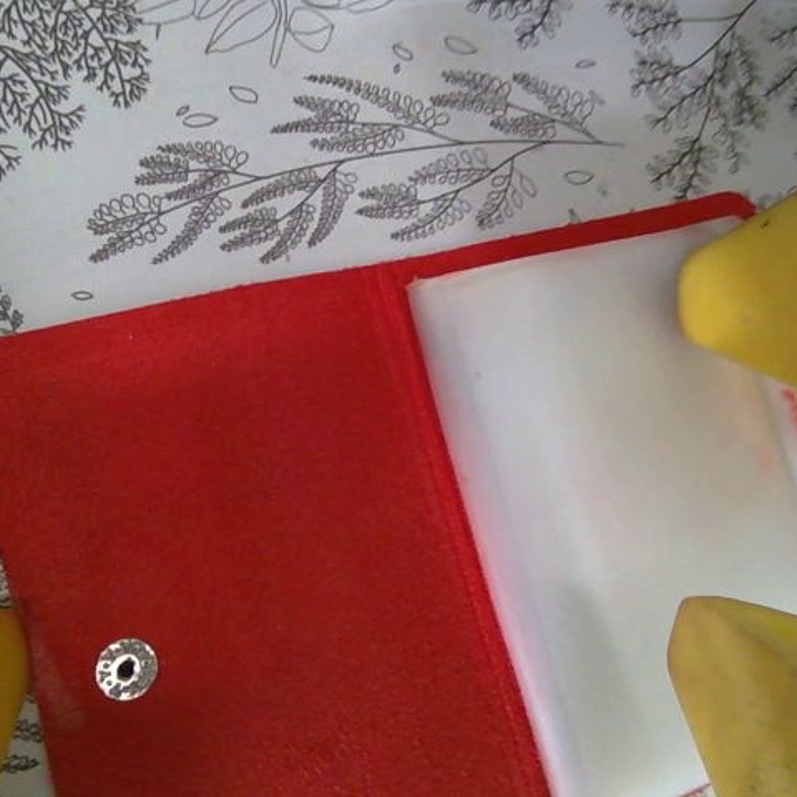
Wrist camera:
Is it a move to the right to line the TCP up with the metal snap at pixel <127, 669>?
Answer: no
